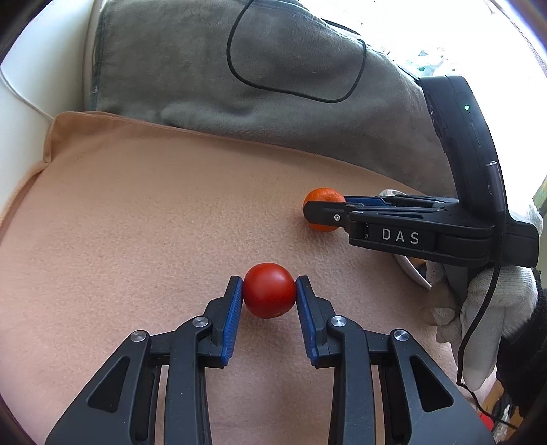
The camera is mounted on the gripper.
What is the distance between the camera and the surface at (296, 340)?
roughly 0.124 m
What is the distance between the camera and the surface at (179, 264)?
roughly 0.132 m
What is the distance between the camera and the surface at (315, 390)?
roughly 0.101 m
What is the distance between the camera and the surface at (293, 186)?
roughly 0.231 m
What is the distance between the camera and the surface at (168, 118)?
roughly 0.216 m
What is the distance between the camera and the surface at (253, 298)?
roughly 0.109 m
what depth is the surface at (277, 244) at
roughly 0.172 m
I want to know how far the surface at (293, 186) is from the surface at (277, 244).
roughly 0.086 m
